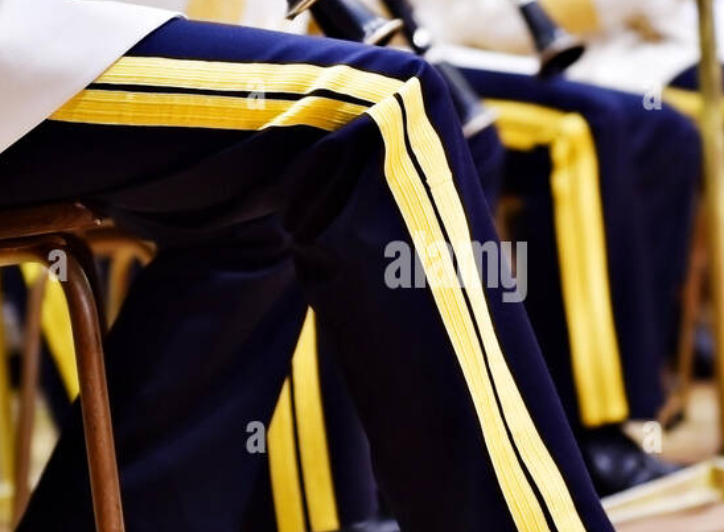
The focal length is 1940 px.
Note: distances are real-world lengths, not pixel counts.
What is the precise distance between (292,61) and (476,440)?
31cm

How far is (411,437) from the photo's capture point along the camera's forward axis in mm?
1412

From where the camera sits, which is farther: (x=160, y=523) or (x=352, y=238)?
(x=160, y=523)

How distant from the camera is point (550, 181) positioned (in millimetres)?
2931

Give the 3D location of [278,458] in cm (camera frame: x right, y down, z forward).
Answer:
(-8, 19, 194)

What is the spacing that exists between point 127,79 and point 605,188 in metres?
1.60

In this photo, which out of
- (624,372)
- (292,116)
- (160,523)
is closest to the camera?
(292,116)

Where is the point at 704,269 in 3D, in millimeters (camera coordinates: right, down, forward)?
(773, 9, 4341)

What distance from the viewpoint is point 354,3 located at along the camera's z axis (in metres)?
1.92

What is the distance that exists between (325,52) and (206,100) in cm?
10

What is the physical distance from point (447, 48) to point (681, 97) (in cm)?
41

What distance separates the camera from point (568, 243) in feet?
9.54

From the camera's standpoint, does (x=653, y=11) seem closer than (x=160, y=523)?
No

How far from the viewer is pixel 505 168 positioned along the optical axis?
2.96 meters

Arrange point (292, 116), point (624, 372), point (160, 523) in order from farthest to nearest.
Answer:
point (624, 372) → point (160, 523) → point (292, 116)

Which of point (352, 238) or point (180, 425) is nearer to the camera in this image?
point (352, 238)

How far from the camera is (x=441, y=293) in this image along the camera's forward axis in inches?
54.7

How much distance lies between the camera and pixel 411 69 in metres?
1.43

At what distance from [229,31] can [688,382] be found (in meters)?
2.58

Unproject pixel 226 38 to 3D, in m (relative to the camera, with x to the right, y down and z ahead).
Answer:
(-0.10, -0.17, 1.45)

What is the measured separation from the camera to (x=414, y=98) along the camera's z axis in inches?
55.4

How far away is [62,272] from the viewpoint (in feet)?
4.75

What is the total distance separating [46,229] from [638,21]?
2112 millimetres
